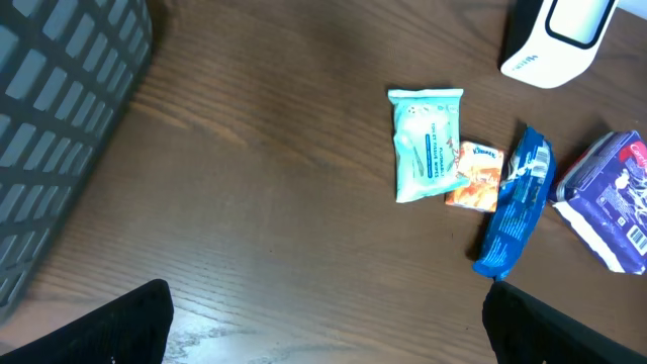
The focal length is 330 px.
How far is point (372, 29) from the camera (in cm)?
39.0
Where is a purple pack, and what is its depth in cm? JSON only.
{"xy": [598, 195], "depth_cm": 37.2}
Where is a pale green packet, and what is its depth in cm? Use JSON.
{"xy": [426, 115], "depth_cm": 36.8}
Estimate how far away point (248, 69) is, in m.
0.354
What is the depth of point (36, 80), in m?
0.178
